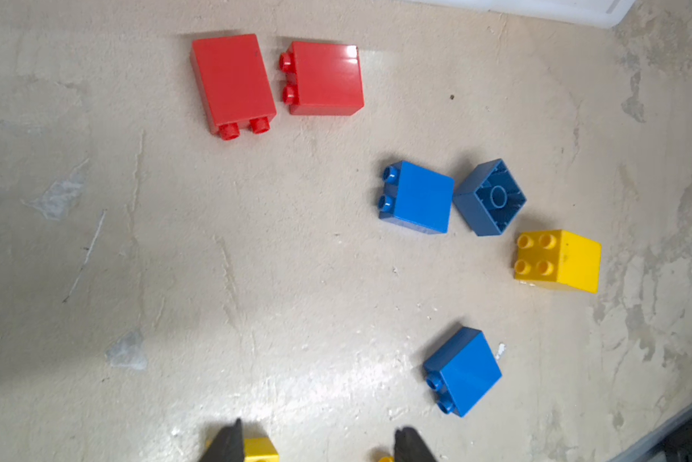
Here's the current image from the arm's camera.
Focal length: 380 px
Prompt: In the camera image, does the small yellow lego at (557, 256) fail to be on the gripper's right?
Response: No.

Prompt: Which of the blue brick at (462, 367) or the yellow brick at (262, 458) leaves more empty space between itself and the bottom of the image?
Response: The blue brick.

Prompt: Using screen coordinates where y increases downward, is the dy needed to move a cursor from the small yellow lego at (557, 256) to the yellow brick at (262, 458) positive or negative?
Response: Positive.

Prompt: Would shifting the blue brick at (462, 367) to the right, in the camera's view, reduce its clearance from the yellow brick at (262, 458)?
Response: No.

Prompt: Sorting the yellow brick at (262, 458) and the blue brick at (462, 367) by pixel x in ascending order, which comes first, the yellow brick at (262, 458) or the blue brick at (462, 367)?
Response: The yellow brick.

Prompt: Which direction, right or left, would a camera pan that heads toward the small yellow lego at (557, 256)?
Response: Right.

